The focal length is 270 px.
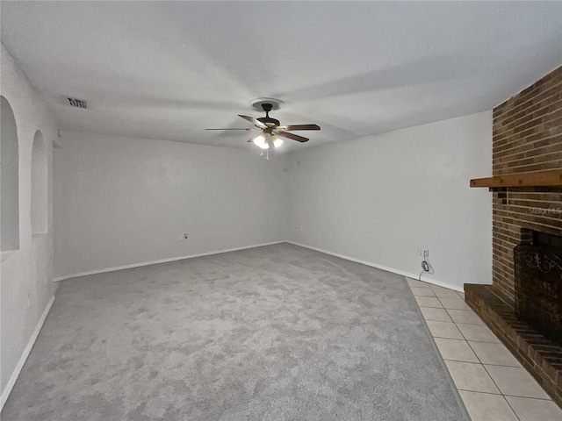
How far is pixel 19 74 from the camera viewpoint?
80.6 inches

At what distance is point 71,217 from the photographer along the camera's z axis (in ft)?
13.3

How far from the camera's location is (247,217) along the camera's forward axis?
5926 millimetres

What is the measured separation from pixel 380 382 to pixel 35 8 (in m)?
3.00

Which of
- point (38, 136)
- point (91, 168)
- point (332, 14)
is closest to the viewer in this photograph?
point (332, 14)

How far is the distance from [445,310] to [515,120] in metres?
2.06

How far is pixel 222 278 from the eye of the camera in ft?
13.1

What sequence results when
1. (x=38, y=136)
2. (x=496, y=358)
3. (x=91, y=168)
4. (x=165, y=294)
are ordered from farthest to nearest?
(x=91, y=168), (x=165, y=294), (x=38, y=136), (x=496, y=358)

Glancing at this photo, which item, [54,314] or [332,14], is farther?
[54,314]

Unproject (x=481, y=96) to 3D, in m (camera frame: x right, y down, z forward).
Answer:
(1.98, -1.13, 2.64)

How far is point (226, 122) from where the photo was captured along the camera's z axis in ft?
11.6

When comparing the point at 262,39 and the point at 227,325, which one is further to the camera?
the point at 227,325

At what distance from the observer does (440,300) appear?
3.13m

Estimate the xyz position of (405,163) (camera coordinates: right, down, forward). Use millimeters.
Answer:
(1846, -698, 3982)

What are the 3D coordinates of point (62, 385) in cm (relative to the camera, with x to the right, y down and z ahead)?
(-148, 119, 182)

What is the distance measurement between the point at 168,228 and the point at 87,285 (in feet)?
5.03

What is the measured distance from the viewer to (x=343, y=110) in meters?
3.10

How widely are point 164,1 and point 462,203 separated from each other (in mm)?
3638

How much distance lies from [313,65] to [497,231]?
2.71 metres

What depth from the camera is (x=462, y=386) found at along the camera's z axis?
1.81m

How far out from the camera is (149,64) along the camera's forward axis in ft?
6.44

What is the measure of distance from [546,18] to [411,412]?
236cm

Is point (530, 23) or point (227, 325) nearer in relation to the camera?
point (530, 23)
